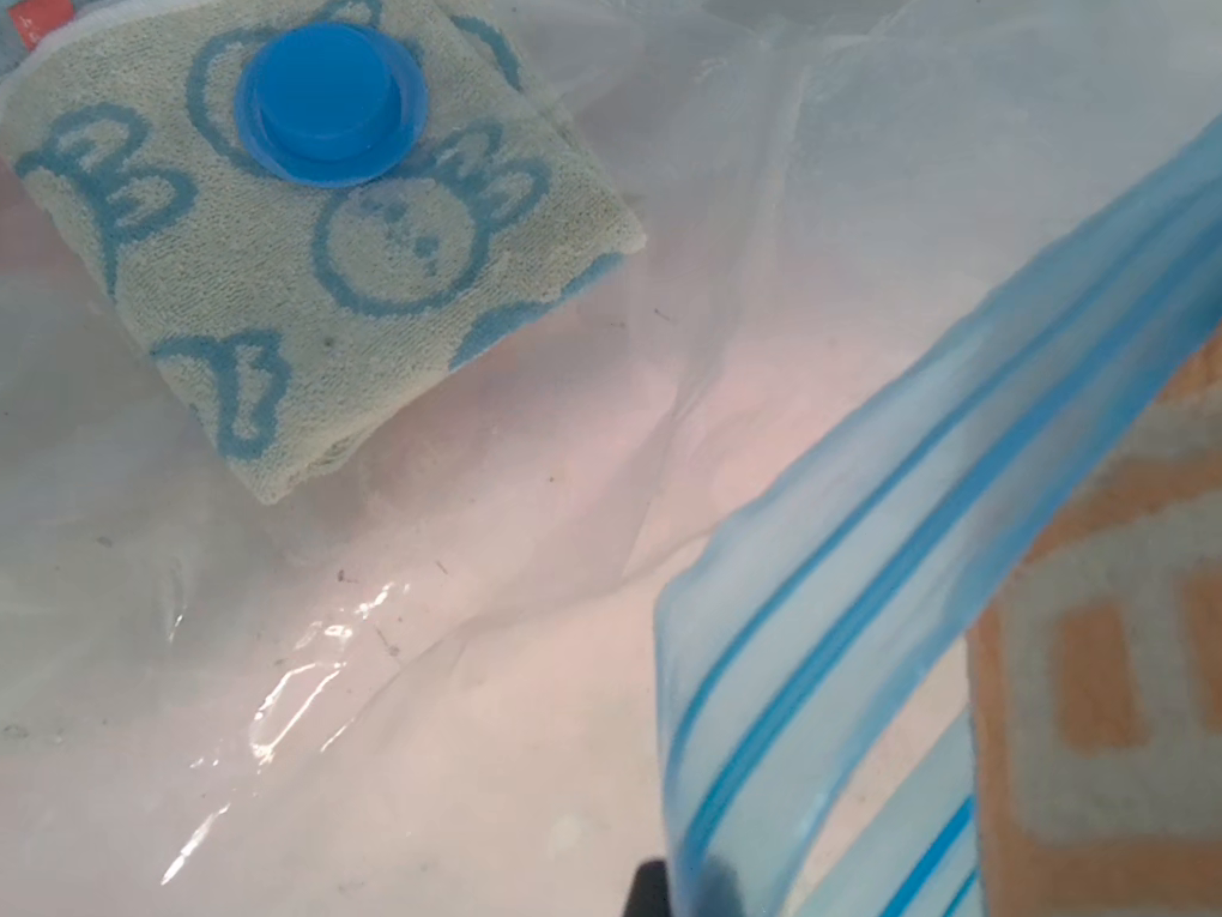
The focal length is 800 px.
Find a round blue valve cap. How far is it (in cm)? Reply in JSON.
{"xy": [330, 104], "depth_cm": 23.0}
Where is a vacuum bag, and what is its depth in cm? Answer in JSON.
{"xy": [430, 516], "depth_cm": 24.9}
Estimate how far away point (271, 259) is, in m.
0.228
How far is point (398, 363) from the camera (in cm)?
23.4
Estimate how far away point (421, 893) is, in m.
0.230
